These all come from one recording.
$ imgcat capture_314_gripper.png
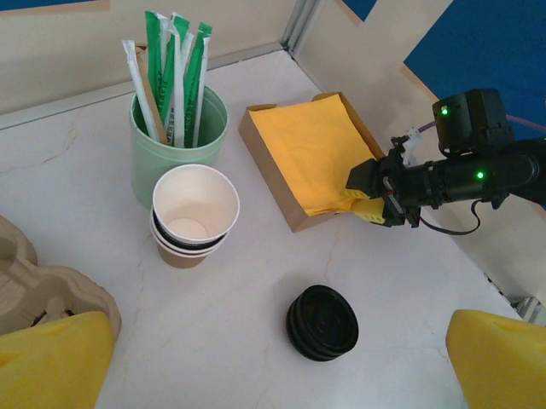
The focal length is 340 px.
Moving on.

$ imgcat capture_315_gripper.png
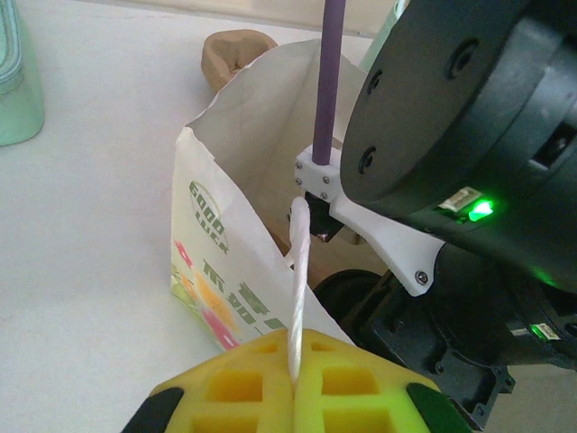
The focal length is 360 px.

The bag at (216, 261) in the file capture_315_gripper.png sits 18.7 cm from the camera.
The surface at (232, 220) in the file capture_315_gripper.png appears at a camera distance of 14.9 cm.
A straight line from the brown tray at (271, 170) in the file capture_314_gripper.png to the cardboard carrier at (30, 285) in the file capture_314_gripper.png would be 33.0 cm long.
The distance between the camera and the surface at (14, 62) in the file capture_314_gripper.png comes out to 42.9 cm.
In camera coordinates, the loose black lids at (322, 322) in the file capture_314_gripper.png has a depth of 43.3 cm.
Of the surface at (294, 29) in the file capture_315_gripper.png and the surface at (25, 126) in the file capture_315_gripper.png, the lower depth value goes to the surface at (25, 126) in the file capture_315_gripper.png.
